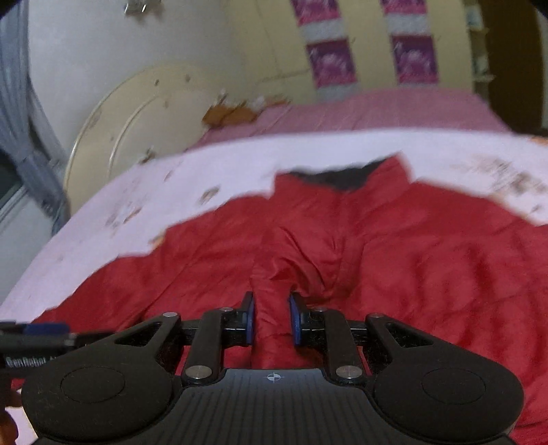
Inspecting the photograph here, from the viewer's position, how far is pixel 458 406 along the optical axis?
0.037m

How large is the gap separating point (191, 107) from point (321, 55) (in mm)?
1208

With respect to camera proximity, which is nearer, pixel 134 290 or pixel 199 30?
pixel 134 290

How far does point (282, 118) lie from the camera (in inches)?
62.16

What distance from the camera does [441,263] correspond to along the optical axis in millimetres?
192

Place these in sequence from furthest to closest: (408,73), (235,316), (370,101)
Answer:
(408,73) → (370,101) → (235,316)

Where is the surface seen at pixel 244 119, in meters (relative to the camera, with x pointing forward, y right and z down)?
(1.568, -0.192, -0.792)

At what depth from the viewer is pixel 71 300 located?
0.999 feet

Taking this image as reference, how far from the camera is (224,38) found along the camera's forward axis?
164.6cm

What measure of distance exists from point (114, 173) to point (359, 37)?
6.611 ft

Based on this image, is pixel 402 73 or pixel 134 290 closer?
pixel 134 290

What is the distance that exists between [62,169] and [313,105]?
1.599 meters

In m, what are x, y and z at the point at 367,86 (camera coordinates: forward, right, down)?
(1.790, 0.798, -1.293)

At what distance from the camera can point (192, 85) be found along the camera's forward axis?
141.7 cm

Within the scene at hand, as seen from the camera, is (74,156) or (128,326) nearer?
(128,326)

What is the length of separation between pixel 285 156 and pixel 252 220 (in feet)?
0.709

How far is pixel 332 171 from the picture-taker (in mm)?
348

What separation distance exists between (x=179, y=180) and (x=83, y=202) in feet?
2.513

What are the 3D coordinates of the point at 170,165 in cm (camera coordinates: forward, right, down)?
(60.1, -26.6, -18.8)

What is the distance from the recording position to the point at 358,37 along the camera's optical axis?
4.946ft

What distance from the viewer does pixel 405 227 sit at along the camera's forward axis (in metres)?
0.231

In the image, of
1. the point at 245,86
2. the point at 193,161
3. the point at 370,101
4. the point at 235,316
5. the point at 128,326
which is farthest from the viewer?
the point at 245,86

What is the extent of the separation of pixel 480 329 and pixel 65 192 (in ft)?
4.161
